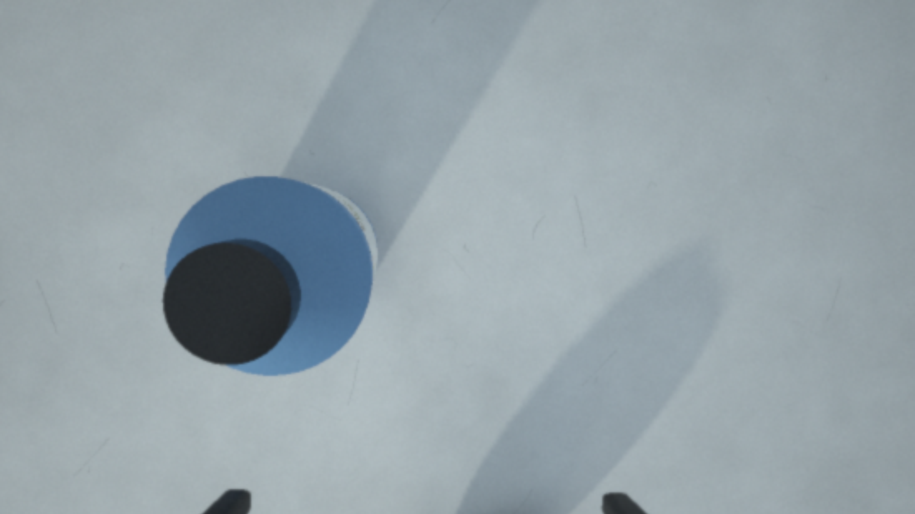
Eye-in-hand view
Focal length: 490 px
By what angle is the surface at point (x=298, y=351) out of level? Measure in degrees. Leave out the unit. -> 54
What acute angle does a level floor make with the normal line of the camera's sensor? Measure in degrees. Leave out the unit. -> 80
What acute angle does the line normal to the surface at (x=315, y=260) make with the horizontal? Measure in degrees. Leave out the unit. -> 35
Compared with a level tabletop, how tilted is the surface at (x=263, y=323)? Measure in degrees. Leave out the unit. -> 0
